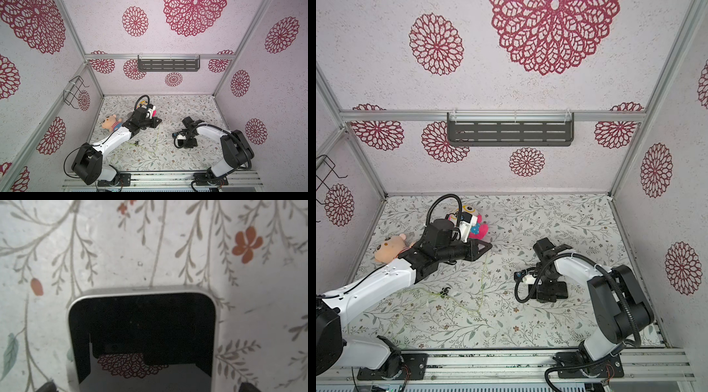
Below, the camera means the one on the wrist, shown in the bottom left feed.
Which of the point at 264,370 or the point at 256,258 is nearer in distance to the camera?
the point at 256,258

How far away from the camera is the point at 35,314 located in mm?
94

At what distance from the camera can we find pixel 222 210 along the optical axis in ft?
0.268

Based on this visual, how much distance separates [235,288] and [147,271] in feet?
0.148

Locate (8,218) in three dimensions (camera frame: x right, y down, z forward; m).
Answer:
(-0.064, -0.032, 0.079)

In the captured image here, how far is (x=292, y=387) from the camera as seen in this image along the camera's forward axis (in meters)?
0.118

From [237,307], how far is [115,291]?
6.3cm

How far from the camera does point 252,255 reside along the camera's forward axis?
8.9 centimetres

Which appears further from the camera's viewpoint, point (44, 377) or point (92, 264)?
point (44, 377)

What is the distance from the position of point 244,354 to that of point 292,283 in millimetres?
43

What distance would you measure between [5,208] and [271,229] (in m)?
0.118

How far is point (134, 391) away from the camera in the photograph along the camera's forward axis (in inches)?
4.39

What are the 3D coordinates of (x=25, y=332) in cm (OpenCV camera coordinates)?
(-6.8, 1.8, 9.7)

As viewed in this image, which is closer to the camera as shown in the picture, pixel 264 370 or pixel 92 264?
pixel 92 264

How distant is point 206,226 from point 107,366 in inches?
3.35

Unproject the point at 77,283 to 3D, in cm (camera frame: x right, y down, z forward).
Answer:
(-3.8, -0.6, 9.0)

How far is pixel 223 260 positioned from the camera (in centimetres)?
8.9

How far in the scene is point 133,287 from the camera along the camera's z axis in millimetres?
92

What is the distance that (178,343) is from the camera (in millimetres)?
101

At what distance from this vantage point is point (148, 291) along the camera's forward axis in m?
0.091

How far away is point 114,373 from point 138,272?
56mm
